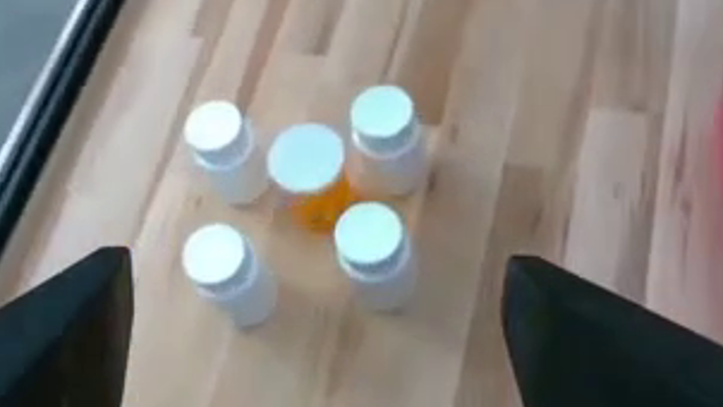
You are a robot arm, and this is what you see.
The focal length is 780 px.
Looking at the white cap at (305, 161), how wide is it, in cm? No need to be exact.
4 cm
